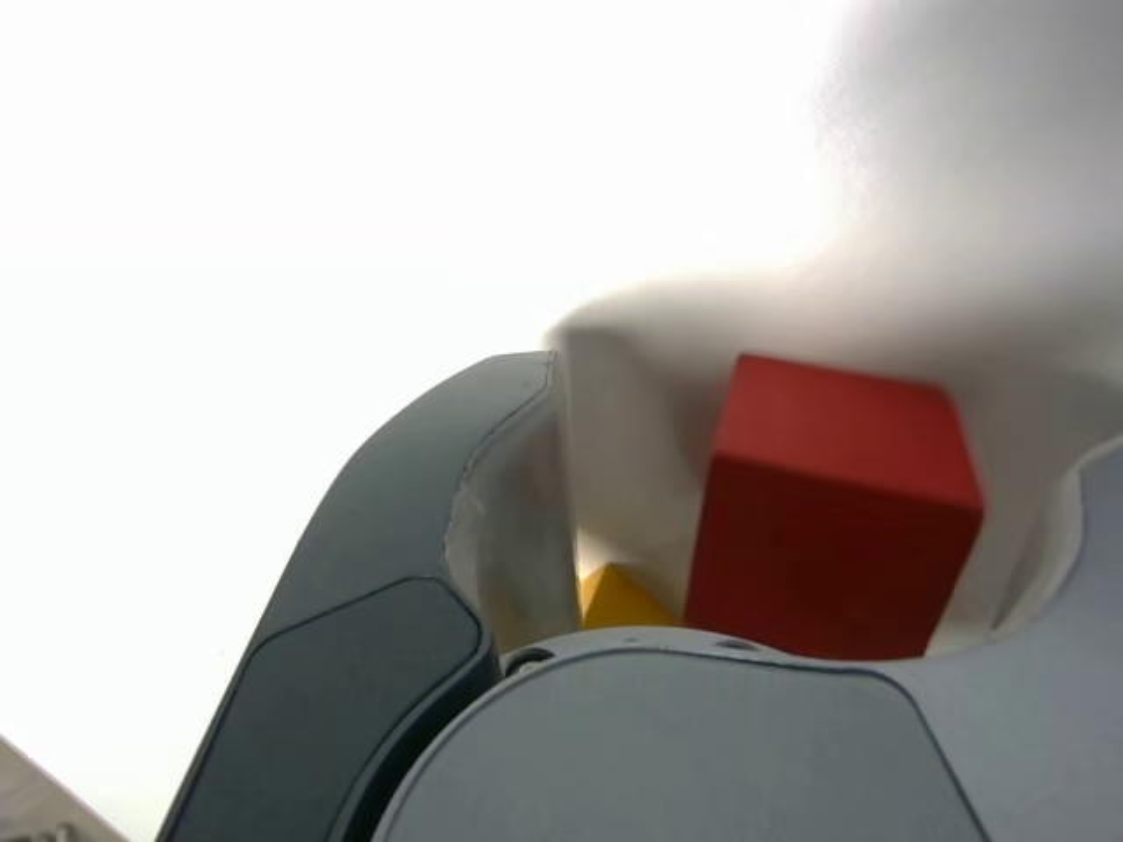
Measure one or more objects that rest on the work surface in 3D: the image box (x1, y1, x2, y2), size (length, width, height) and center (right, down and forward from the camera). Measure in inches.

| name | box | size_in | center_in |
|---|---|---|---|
| red cube | [686, 356, 983, 660] | [1.5, 1.4, 1.6] | [1.9, 0.5, 4.9] |

